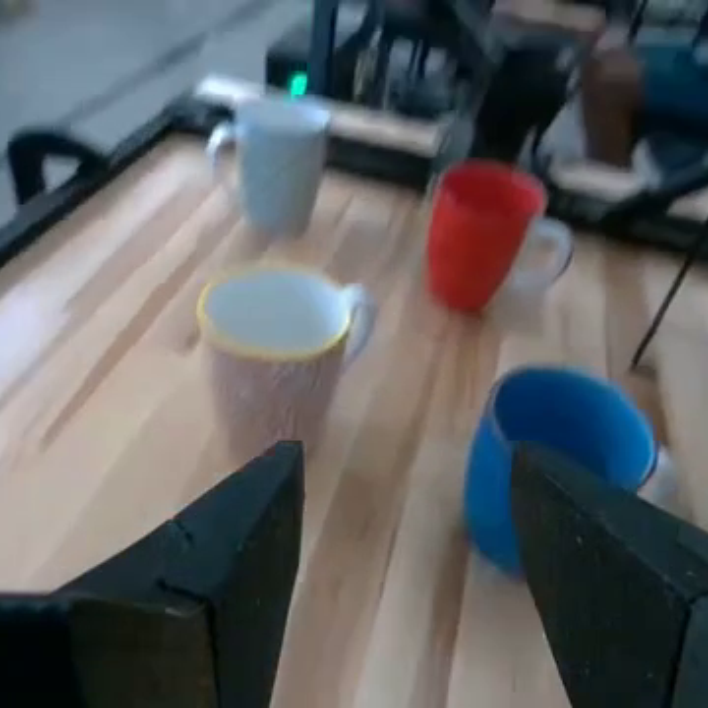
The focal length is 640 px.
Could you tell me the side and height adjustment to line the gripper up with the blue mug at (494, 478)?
Move the gripper 0.058 m right and 0.112 m down.

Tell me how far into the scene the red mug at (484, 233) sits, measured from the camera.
Maybe 0.482 m.

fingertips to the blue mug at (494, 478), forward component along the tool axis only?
0.188 m in the pointing direction.

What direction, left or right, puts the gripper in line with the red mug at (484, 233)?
Easy: right.

